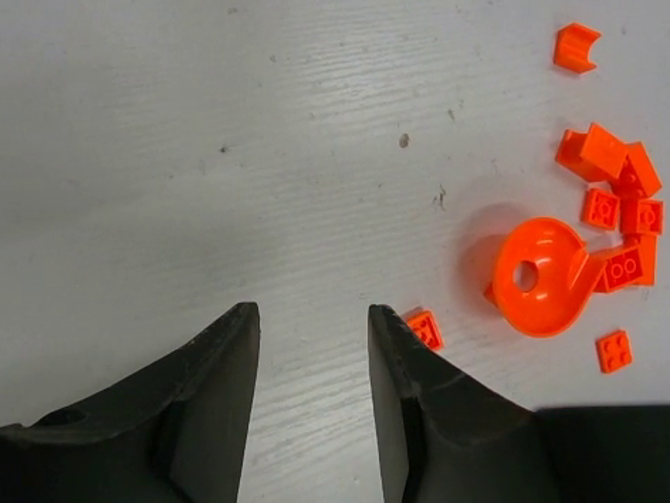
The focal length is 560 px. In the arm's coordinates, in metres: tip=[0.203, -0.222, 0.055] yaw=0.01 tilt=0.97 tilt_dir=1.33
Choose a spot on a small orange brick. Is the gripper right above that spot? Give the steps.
Small orange brick: pixel (615, 354)
Going straight down, the gripper lands at: (274, 305)
Offset right in the picture ≈ 0.161 m
Offset up in the picture ≈ -0.027 m
Picture right, in the arm's axes = (cos(yaw), sin(yaw)) = (cos(0.01), sin(0.01)) = (1.000, 0.010)
Picture up, in the arm's axes = (-sin(yaw), cos(yaw)) = (-0.010, 1.000)
Move = offset right · picture right + offset up · picture up = 0.161 · (1.000, 0.010) + (-0.027) · (-0.010, 1.000) = (0.161, -0.025) m
New position = tip + move = (0.203, -0.222) + (0.161, -0.025) = (0.364, -0.247) m
Length of the move = √(0.161² + (-0.025)²) = 0.163 m
Lined up (within 0.02 m)? 0.163 ≥ 0.02, so no
